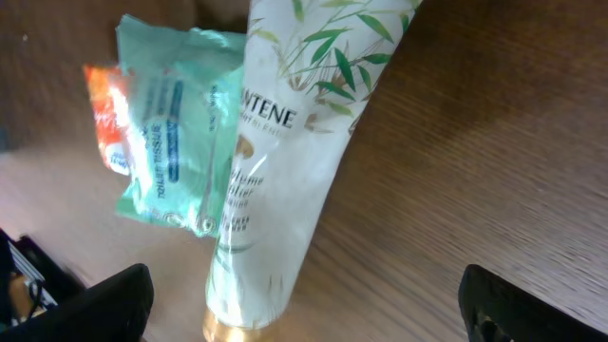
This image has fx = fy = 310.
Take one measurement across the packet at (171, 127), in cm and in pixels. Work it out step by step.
Real span ≈ 10.3 cm
Endpoints: (161, 223), (182, 31)
Span in pixels = √((182 - 161)² + (223 - 31)²) = 193 px
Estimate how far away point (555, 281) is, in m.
0.12
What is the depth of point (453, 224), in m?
0.14
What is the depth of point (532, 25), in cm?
10.0
